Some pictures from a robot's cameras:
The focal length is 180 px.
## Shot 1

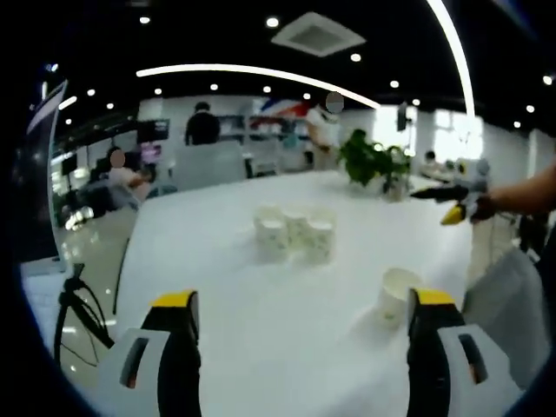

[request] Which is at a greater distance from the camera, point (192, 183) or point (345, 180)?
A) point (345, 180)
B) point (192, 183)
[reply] A
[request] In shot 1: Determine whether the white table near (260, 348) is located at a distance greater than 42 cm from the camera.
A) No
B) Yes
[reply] A
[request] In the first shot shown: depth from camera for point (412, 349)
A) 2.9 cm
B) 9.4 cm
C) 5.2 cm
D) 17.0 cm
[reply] C
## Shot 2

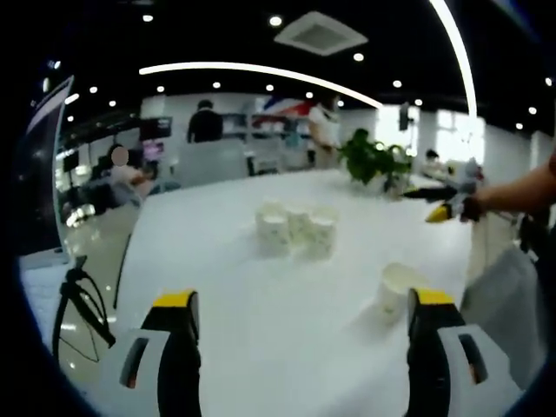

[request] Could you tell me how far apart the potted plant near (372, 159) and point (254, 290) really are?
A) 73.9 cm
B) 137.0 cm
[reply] A
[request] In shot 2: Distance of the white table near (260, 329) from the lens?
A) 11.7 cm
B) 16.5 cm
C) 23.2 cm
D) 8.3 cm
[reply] C
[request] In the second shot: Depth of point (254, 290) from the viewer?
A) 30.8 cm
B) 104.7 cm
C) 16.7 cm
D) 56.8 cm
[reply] A
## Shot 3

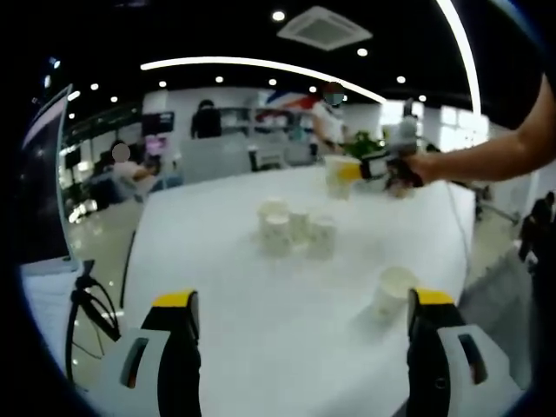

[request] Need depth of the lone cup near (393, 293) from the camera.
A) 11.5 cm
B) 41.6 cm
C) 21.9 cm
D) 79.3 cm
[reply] C
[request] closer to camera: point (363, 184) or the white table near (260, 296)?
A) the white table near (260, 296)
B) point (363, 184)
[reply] A
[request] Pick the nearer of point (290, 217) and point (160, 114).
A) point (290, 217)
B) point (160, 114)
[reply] A
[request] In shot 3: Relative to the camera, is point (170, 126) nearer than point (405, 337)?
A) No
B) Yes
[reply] A
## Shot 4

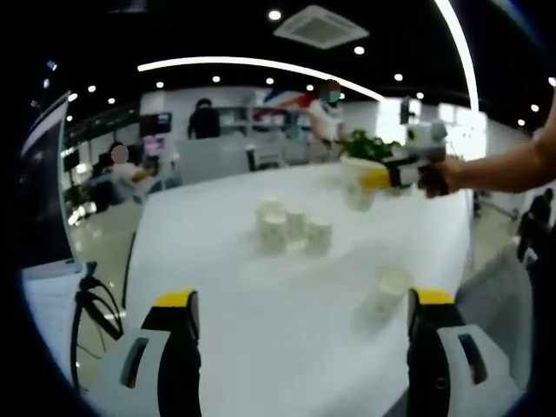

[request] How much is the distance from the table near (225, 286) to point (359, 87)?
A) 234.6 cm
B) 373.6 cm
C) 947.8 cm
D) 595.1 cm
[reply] D
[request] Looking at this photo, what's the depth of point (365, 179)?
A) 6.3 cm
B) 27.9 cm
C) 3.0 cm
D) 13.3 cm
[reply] B
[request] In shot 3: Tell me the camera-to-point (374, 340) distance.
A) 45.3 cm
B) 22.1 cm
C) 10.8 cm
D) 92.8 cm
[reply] B
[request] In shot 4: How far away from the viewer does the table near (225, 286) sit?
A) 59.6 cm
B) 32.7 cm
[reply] B
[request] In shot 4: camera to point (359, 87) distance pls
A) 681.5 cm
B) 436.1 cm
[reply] B
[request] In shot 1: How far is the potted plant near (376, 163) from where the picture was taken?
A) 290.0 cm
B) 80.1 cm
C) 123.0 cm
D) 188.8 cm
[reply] B
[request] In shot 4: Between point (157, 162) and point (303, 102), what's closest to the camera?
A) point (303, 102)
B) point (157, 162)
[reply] B
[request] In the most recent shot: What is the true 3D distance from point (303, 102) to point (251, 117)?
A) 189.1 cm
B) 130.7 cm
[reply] A
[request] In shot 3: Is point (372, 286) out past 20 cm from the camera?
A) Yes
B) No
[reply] A
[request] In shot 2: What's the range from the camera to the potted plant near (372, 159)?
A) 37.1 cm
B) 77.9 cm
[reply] B
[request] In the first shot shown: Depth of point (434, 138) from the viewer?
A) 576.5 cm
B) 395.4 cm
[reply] B
